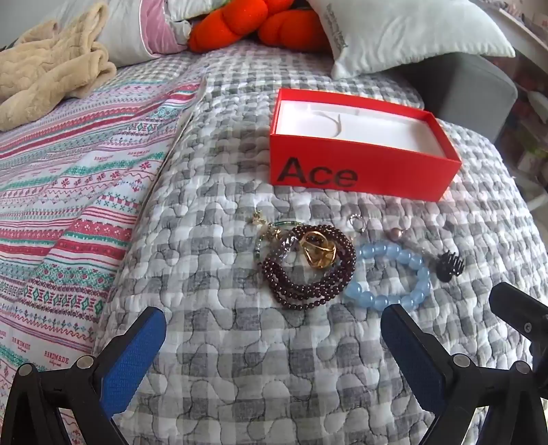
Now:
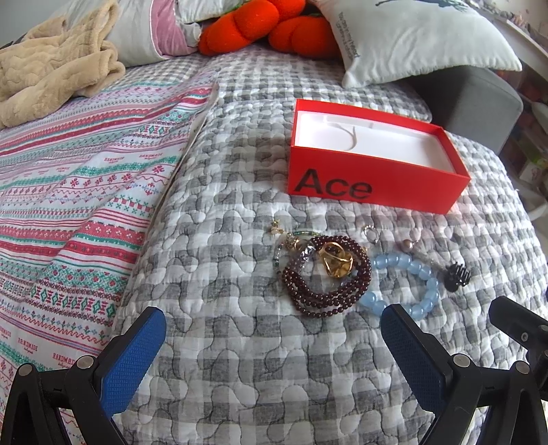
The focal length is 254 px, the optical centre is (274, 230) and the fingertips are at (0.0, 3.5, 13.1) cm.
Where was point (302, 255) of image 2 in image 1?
[283, 246]
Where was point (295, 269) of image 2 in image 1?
[276, 259]
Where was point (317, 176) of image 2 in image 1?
[299, 164]
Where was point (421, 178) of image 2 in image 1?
[409, 164]
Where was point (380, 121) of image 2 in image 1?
[366, 108]
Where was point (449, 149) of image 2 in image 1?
[439, 135]
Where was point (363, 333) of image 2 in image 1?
[349, 326]
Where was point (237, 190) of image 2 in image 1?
[220, 182]
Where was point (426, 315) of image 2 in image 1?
[417, 307]
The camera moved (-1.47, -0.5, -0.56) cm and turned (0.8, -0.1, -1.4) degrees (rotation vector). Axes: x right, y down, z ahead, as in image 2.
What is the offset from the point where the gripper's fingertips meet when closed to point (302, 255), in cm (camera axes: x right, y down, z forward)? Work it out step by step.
Match in image 1: (283, 246)
Lens distortion: small
With the camera's turn undone = (283, 246) rotated by (-0.8, 0.1, 1.4) degrees = (283, 250)
Parallax in x = 283 - 302 = -19 px
Pixels from centre = 283 - 274 = 9 px
Depth = (focal length * move right - pixels from centre * move ahead) / parallax = (254 * (-1.47) - 9 * (-0.56)) / (-19) = (-373.38 - (-5.04)) / (-19) = -368.34 / (-19) = 19.4 cm
Right of the camera = (x - centre x) * depth / focal length = (302 - 274) * 19.4 / 254 = 2.1 cm
Down from the camera = (y - centre y) * depth / focal length = (255 - 230) * 19.4 / 254 = 1.9 cm
Offset = (right, down, depth) - fingertips = (2.1, 1.9, 19.4) - (0.0, 3.5, 13.1) = (2.1, -1.6, 6.3) cm
Between the fingers? no
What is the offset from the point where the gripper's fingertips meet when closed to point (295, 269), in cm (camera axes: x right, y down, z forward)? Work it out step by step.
Match in image 1: (276, 259)
Lens distortion: small
With the camera's turn undone = (276, 259) rotated by (-0.8, 0.1, 1.4) degrees = (276, 263)
Parallax in x = 276 - 295 = -19 px
Pixels from centre = 276 - 274 = 2 px
Depth = (focal length * move right - pixels from centre * move ahead) / parallax = (254 * (-1.47) - 2 * (-0.56)) / (-19) = (-373.38 - (-1.12)) / (-19) = -372.26 / (-19) = 19.6 cm
Right of the camera = (x - centre x) * depth / focal length = (295 - 274) * 19.6 / 254 = 1.6 cm
Down from the camera = (y - centre y) * depth / focal length = (269 - 230) * 19.6 / 254 = 3.0 cm
Offset = (right, down, depth) - fingertips = (1.6, 3.0, 19.6) - (0.0, 3.5, 13.1) = (1.6, -0.5, 6.5) cm
Between the fingers? no
